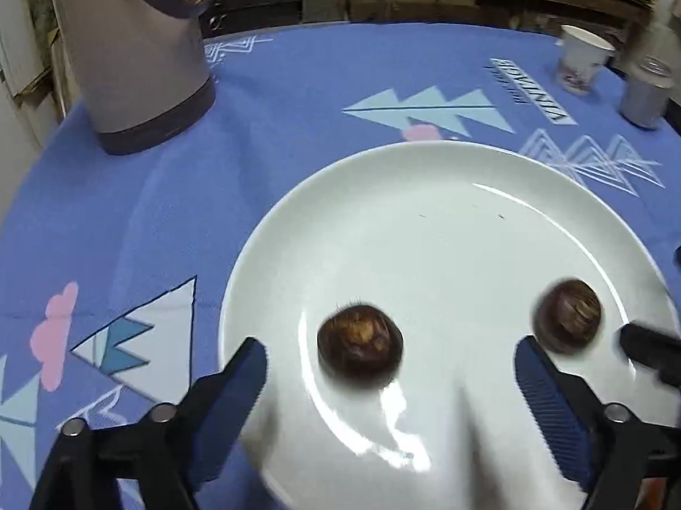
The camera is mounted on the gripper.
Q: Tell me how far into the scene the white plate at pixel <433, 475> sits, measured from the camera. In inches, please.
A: 5.5 in.
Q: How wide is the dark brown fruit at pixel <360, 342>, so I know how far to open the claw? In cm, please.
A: 3.9 cm.
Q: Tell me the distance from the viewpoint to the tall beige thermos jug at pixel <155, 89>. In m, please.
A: 0.261 m.
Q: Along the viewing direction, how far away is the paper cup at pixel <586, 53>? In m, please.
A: 0.354 m.
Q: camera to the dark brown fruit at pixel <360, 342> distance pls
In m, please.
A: 0.155 m.
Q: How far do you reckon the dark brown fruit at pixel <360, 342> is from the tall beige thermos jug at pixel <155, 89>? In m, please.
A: 0.309 m.
